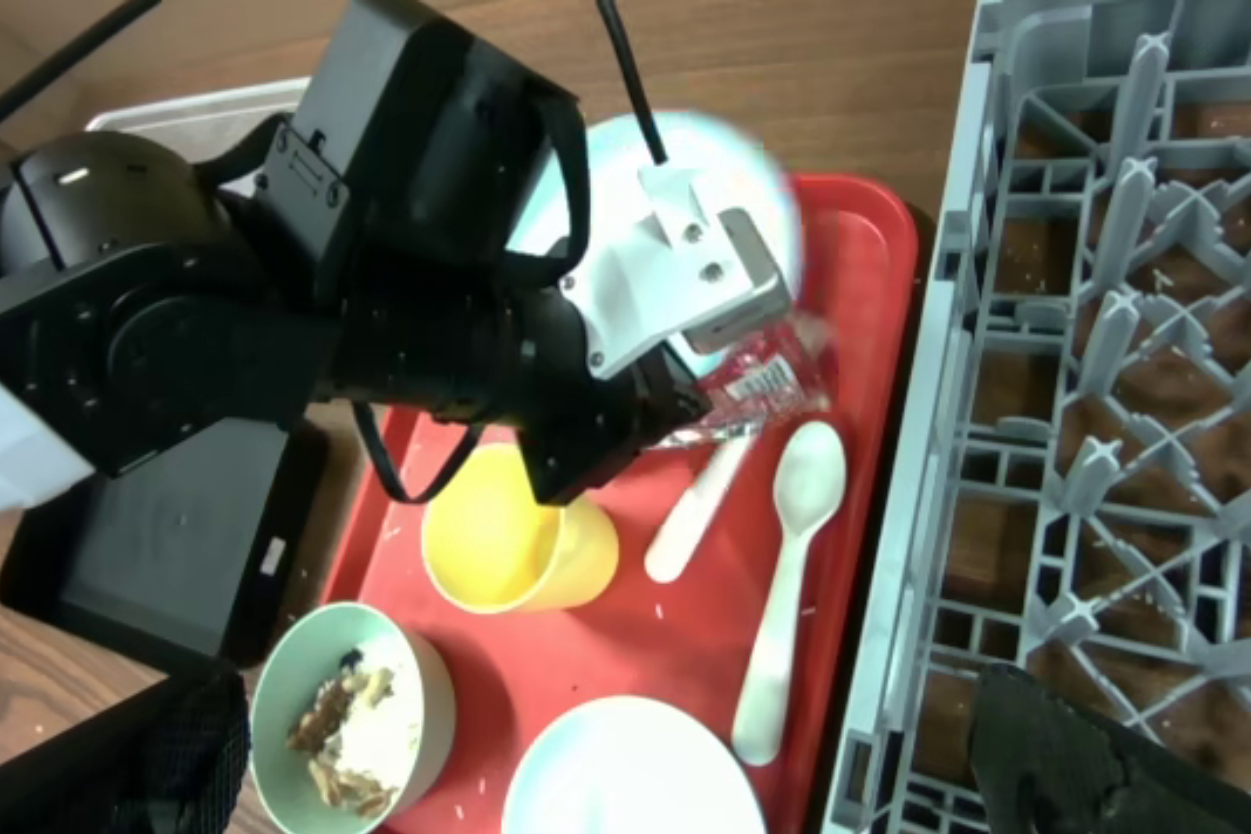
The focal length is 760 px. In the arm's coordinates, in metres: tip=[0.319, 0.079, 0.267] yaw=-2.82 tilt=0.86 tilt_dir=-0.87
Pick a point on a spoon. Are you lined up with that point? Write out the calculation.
Spoon: pixel (814, 465)
Where the gripper would land, going straight down: (856, 702)
Offset right in the picture ≈ -0.008 m
Offset up in the picture ≈ 0.107 m
Picture right, in the arm's axes = (cos(yaw), sin(yaw)) = (cos(-2.82), sin(-2.82)) = (-0.949, -0.316)
Picture up, in the arm's axes = (-sin(yaw), cos(yaw)) = (0.316, -0.949)
Move = offset right × picture right + offset up × picture up = -0.008 × (-0.949, -0.316) + 0.107 × (0.316, -0.949) = (0.041, -0.099) m
New position = tip + move = (0.319, 0.079) + (0.041, -0.099) = (0.360, -0.020) m
Length of the move = √(0.041² + (-0.099)²) = 0.107 m
Lined up (within 0.02 m)? 0.107 ≥ 0.02, so no
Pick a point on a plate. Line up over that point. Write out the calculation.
Plate: pixel (626, 774)
Where the gripper would land, going straight down: (856, 702)
Offset right in the picture ≈ -0.107 m
Offset up in the picture ≈ -0.032 m
Picture right, in the arm's axes = (cos(yaw), sin(yaw)) = (cos(-2.82), sin(-2.82)) = (-0.949, -0.316)
Picture up, in the arm's axes = (-sin(yaw), cos(yaw)) = (0.316, -0.949)
Move = offset right × picture right + offset up × picture up = -0.107 × (-0.949, -0.316) + (-0.032) × (0.316, -0.949) = (0.091, 0.064) m
New position = tip + move = (0.319, 0.079) + (0.091, 0.064) = (0.410, 0.143) m
Length of the move = √(0.091² + 0.064²) = 0.111 m
Lined up already (within 0.02 m)? 0.111 ≥ 0.02, so no
